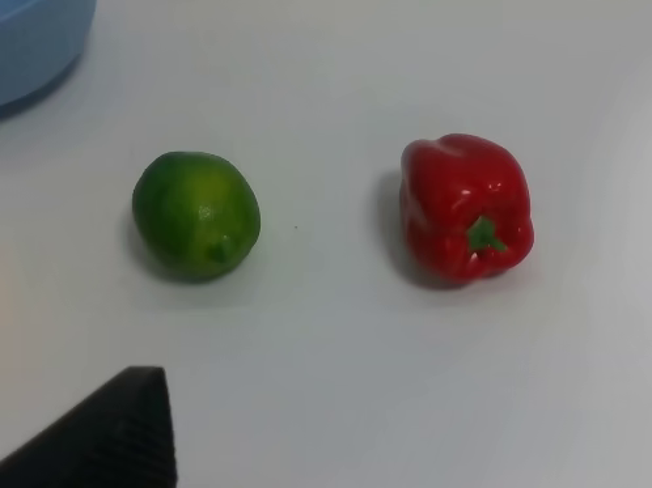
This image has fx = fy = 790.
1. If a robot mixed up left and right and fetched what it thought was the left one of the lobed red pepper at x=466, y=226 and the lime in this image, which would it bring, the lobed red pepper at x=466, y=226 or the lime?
the lobed red pepper
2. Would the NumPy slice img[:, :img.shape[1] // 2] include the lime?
yes
